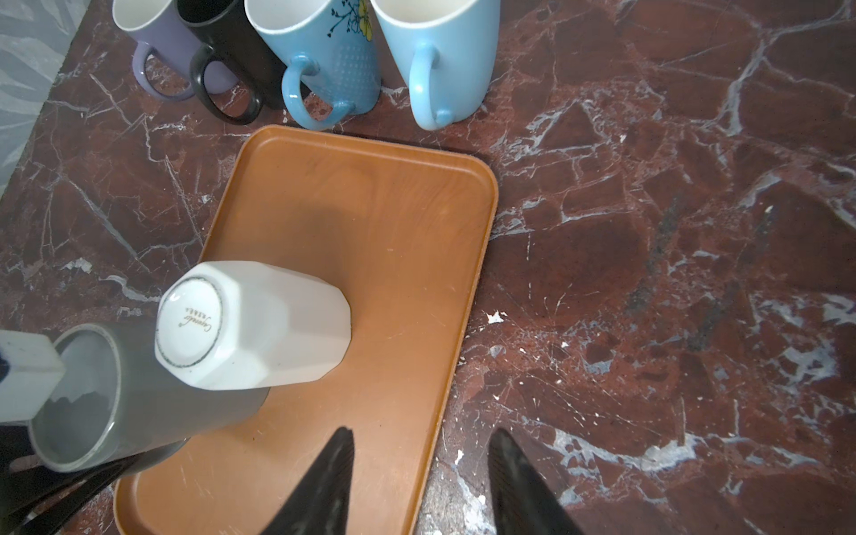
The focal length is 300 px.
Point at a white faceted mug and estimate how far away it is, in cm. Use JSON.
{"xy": [259, 324], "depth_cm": 17.1}
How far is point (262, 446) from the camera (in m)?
0.26
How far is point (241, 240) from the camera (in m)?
0.31
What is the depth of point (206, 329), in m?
0.16
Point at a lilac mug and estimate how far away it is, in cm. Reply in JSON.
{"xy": [153, 37], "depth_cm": 28.4}
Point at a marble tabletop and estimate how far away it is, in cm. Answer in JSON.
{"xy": [649, 277], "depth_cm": 21.5}
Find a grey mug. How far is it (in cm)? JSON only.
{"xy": [176, 413], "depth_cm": 19.5}
